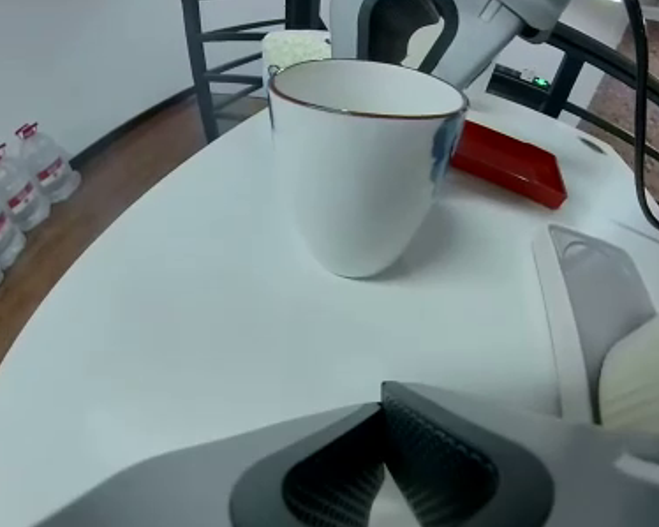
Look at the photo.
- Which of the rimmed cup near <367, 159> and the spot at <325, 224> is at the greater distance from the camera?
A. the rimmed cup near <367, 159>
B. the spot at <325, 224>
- B.
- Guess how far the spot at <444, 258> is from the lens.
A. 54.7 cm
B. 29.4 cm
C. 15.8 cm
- C.
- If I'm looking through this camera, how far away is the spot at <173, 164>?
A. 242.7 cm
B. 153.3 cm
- B.
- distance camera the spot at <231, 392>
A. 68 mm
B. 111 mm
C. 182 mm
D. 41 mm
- B.
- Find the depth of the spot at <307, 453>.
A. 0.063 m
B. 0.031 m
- A.
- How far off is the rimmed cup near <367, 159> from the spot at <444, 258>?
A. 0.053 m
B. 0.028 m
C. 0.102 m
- C.
